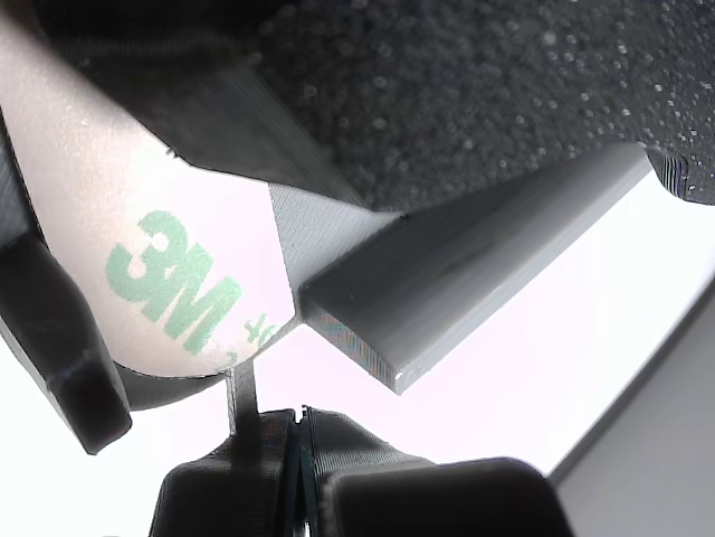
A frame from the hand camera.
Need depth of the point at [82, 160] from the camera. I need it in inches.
The camera is 3.1 inches from the point at [82, 160].
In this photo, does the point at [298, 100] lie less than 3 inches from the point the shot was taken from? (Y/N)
Y
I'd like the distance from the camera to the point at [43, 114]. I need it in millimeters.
Its depth is about 71 millimeters.
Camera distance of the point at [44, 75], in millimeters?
Roughly 68 millimeters.
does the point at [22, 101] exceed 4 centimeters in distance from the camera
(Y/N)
Y
